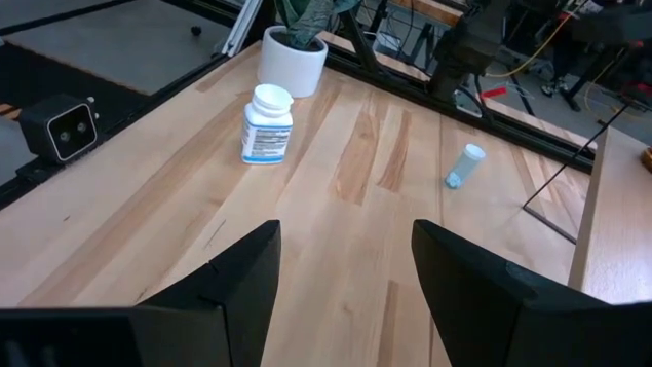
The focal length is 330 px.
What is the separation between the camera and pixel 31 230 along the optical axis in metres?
0.27

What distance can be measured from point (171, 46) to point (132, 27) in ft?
1.19

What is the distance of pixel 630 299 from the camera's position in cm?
18.9

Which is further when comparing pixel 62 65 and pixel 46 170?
pixel 62 65

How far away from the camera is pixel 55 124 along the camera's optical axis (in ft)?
0.93

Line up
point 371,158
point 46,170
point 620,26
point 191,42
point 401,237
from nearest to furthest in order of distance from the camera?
point 620,26 < point 46,170 < point 401,237 < point 371,158 < point 191,42

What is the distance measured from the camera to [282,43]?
51.3 centimetres

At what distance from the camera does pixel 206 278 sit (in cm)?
6.7

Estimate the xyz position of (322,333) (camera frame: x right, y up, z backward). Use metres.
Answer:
(-0.003, -0.124, -0.279)

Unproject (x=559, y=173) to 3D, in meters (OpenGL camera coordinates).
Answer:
(0.391, 0.017, -0.559)

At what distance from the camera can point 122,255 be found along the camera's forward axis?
0.27m

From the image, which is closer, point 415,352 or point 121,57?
point 415,352

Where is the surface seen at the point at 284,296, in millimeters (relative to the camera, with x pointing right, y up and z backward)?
(-36, -98, -291)

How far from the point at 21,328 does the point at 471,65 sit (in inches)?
25.51

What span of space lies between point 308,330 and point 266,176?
177mm

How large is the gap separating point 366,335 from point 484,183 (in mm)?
334

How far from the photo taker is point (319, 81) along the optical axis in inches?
23.54

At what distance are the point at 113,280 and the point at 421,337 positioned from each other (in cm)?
26.2

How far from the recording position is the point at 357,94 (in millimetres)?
604

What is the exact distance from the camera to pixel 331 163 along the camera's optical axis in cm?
43.8

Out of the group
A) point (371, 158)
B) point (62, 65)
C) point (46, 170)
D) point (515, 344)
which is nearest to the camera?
point (515, 344)

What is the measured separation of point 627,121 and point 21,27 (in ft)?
19.19
